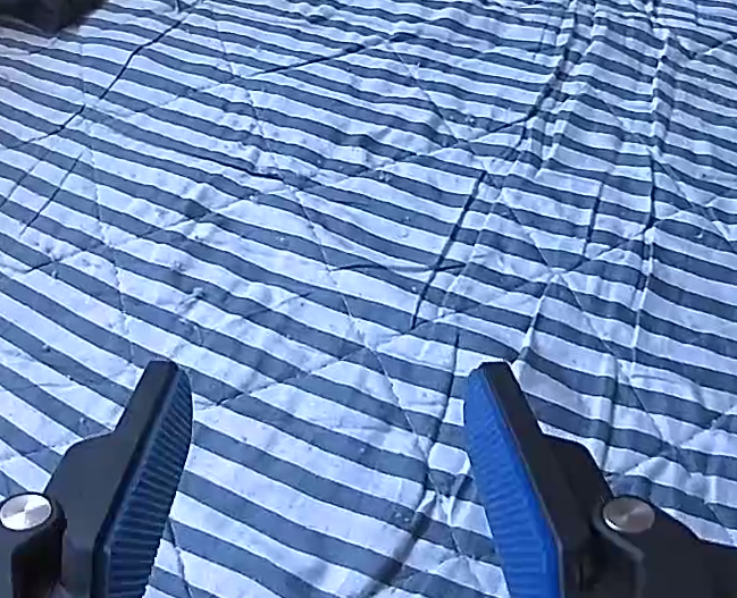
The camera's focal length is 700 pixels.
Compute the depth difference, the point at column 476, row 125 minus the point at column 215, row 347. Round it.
about 3in
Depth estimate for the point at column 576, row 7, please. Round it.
about 19in
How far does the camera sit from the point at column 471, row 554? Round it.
about 10in
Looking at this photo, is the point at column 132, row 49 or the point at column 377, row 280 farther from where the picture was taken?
the point at column 132, row 49
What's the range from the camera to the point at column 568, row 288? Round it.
about 14in
